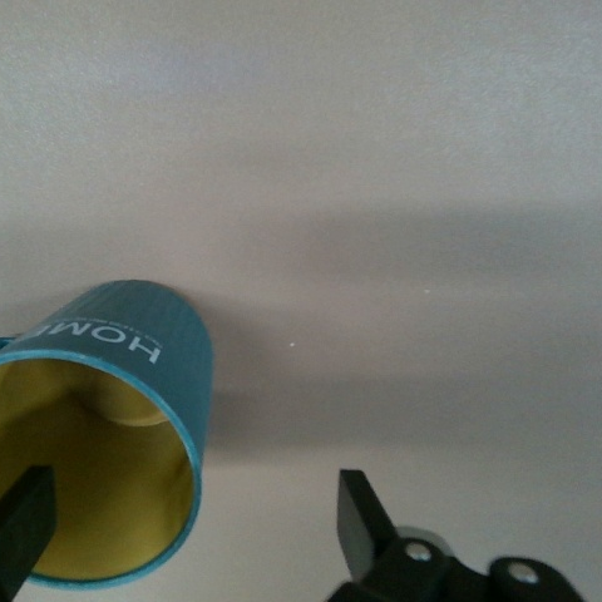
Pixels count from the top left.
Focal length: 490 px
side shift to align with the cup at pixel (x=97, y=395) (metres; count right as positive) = -0.055
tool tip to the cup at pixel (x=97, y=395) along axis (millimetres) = 75
